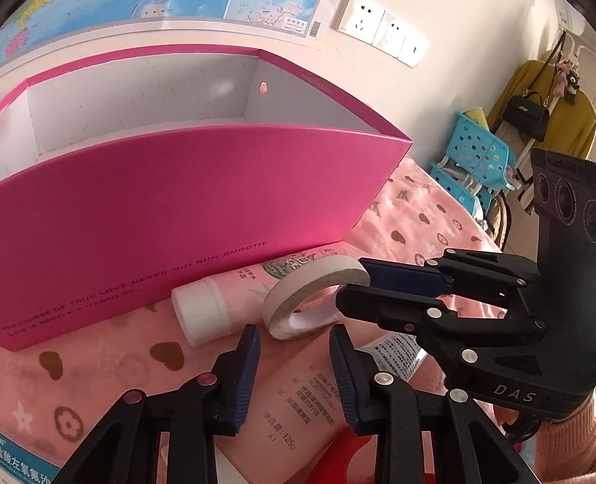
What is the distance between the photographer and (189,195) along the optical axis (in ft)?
0.30

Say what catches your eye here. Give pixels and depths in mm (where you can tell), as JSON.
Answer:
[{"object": "white tape roll", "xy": [313, 288], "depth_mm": 111}, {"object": "blue-white packet", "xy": [18, 471]}, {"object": "open pink box", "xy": [179, 207], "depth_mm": 94}]

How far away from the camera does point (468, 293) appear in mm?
128

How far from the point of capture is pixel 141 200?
3.12 inches

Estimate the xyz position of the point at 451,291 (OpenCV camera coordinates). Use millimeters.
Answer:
(89, 26, 125)

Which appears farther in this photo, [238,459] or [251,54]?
[251,54]

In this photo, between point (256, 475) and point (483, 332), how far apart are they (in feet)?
0.36

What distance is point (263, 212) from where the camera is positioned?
12.9cm

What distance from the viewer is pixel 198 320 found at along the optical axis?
0.11 meters

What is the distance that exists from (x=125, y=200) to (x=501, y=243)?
135.2cm

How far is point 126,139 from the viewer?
60mm

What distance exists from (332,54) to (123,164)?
0.41 meters

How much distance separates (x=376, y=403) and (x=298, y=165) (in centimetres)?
10.2

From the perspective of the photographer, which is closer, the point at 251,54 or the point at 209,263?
the point at 209,263

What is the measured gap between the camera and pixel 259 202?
12.0 cm

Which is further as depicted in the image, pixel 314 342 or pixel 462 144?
pixel 462 144

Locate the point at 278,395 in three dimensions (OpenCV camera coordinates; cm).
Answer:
(-0.8, 6.7, 9.7)

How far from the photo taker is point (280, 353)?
13.8 centimetres
